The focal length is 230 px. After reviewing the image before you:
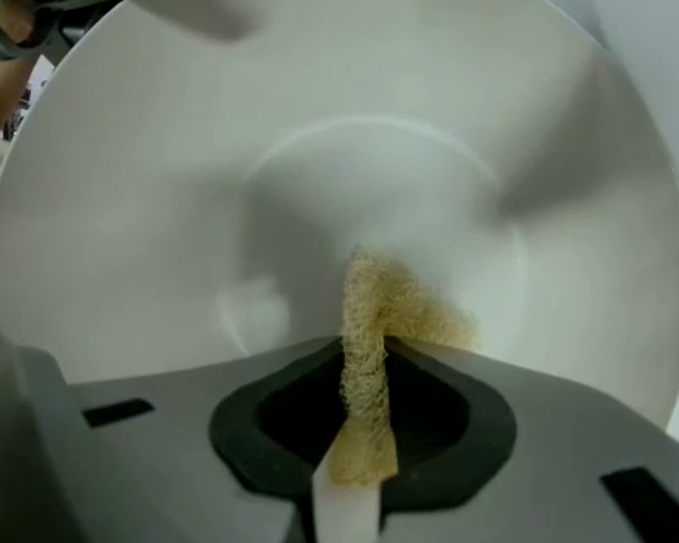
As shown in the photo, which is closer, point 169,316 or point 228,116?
point 228,116

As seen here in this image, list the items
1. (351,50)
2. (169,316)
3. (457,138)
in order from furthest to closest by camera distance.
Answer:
(169,316)
(457,138)
(351,50)

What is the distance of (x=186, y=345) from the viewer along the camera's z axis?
14.6 centimetres

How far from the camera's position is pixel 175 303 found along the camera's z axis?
14.0cm

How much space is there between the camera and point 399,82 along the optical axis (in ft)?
0.328

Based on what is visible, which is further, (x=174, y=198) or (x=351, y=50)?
(x=174, y=198)

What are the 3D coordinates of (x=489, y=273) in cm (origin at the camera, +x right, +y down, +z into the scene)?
(9.4, 0.4, 13.0)

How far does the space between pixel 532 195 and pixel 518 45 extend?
0.090 metres

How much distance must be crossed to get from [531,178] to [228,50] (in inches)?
7.36

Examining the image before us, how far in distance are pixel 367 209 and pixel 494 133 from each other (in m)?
0.092

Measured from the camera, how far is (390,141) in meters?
0.119

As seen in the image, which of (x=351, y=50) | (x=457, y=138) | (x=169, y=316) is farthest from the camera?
(x=169, y=316)

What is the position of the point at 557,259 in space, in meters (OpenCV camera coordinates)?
(0.133, -0.002, 0.107)

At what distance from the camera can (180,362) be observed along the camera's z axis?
0.482ft

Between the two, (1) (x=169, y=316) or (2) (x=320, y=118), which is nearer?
(2) (x=320, y=118)

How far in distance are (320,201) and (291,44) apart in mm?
90

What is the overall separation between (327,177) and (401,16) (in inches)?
3.95

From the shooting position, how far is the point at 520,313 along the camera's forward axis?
5.02 inches

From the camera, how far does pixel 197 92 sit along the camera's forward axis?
9.2 cm

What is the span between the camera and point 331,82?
10.1cm

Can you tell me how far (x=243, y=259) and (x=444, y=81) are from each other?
16.0 cm

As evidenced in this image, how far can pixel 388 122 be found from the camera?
0.115 metres

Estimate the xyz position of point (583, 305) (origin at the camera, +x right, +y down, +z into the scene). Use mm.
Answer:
(156, 31, 105)
